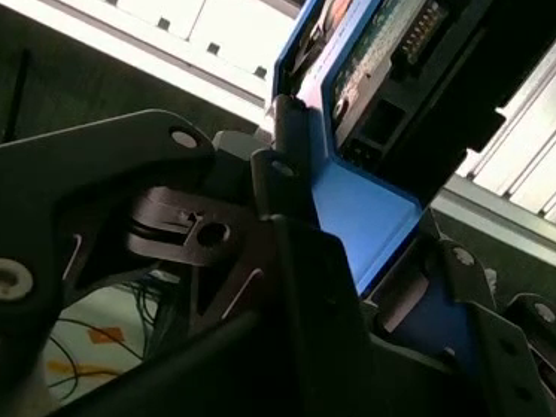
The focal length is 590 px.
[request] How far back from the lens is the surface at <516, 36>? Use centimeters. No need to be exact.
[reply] 11 centimeters
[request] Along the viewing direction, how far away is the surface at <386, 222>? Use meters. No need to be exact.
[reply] 0.14 meters
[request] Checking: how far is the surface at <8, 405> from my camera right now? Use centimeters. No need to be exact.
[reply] 7 centimeters
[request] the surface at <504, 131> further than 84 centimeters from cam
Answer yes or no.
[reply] no
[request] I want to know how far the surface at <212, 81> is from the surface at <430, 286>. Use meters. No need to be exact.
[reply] 0.37 meters
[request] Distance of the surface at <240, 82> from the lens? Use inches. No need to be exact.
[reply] 18 inches
